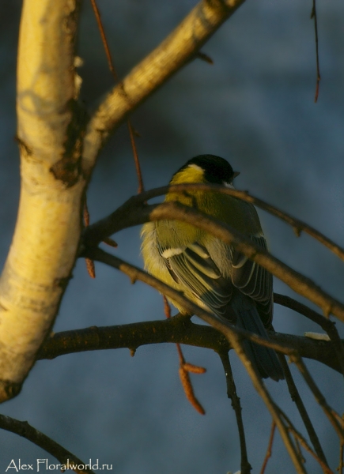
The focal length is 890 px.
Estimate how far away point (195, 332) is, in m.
0.42
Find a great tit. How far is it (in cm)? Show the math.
Position in the image: (214, 257)
Edge pixels: (178, 171), (274, 379)
Size in the image = √((274 − 178)² + (379 − 171)²) = 229 px
True size ≈ 12.7 cm
Distance from the camera = focal length × true size ÷ size in the image = 890 × 12.7 ÷ 229 = 49.4 cm
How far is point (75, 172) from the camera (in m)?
0.28
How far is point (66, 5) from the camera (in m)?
0.26
